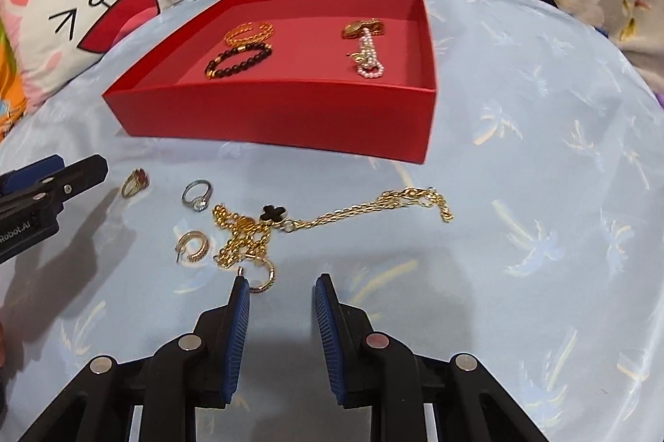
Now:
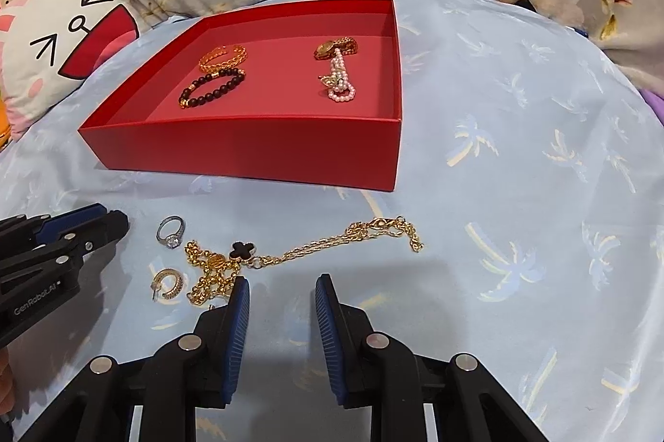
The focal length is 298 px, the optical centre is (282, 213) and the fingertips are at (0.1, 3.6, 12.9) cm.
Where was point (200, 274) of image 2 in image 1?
[228, 236]
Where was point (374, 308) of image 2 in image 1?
[404, 276]
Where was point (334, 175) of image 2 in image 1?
[366, 145]
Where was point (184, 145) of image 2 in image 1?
[214, 110]
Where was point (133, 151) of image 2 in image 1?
[158, 117]
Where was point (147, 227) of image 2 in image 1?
[172, 190]
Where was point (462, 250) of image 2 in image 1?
[489, 224]
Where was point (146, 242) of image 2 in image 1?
[170, 206]
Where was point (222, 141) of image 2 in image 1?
[255, 106]
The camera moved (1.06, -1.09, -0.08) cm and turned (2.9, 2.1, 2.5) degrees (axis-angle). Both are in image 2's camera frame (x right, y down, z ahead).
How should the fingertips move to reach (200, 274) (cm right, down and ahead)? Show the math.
In image 1: (228, 236)
Lens distortion: too large to triangulate
Estimated depth ~ 15.3 cm
Right of the camera ~ -4.4 cm
Down from the camera ~ 3.3 cm
Offset = (right, down, depth) - fingertips = (-4.4, 3.3, 15.3) - (0.1, 3.6, 12.9) = (-4.5, -0.3, 2.4) cm
Between the fingers? no
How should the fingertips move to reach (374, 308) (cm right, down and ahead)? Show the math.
In image 1: (404, 276)
Lens distortion: too large to triangulate
Estimated depth ~ 12.3 cm
Right of the camera ~ 4.1 cm
Down from the camera ~ 4.2 cm
Offset = (right, down, depth) - fingertips = (4.1, 4.2, 12.3) - (0.1, 3.6, 12.9) = (4.0, 0.6, -0.6) cm
Between the fingers? maybe
